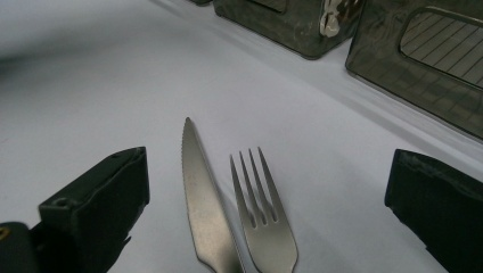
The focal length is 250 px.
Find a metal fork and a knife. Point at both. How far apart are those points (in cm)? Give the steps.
Metal fork: at (272, 247), depth ≈ 12.2 cm
Knife: at (215, 247), depth ≈ 12.3 cm
Difference across the image ≈ 2.8 cm
Depth difference = 12.3 - 12.2 = 0.1 cm
Total distance = √(difference across the image² + depth difference²) = √(2.8² + 0.1²) = 2.8 cm
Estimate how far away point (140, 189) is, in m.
0.081
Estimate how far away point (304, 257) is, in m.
0.119
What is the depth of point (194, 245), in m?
0.126
